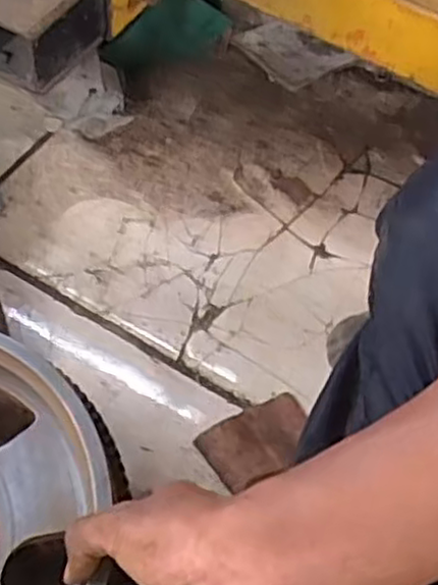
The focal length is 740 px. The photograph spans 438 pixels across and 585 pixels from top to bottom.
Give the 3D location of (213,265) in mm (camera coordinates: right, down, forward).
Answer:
(-6, -24, 640)

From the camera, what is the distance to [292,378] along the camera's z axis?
58.6 cm

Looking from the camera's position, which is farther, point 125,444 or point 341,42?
point 341,42

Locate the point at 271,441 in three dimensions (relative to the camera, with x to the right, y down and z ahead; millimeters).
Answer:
(37, 108, 548)

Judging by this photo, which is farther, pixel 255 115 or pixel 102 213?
pixel 255 115

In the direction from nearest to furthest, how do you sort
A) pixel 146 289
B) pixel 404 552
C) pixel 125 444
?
1. pixel 404 552
2. pixel 125 444
3. pixel 146 289

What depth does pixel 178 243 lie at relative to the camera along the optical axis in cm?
64.9

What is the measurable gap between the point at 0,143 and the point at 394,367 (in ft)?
1.48

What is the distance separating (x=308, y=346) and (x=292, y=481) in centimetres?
26.1

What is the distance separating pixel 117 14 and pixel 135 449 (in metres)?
0.37

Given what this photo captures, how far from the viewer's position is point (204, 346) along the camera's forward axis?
23.50 inches

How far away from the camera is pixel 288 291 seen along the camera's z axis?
0.63 m

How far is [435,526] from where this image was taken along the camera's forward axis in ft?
1.08

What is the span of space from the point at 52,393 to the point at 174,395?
0.12 metres

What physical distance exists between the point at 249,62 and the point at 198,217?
0.725ft

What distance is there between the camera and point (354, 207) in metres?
0.69

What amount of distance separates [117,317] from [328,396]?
0.655ft

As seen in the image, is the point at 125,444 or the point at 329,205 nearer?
the point at 125,444

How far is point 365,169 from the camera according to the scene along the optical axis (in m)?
0.71

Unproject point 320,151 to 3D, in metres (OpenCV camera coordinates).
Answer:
(0.098, -0.138, 0.720)

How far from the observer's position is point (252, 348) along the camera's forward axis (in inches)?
23.59

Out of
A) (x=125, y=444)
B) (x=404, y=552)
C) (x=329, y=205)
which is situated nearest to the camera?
(x=404, y=552)

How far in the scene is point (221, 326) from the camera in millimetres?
608
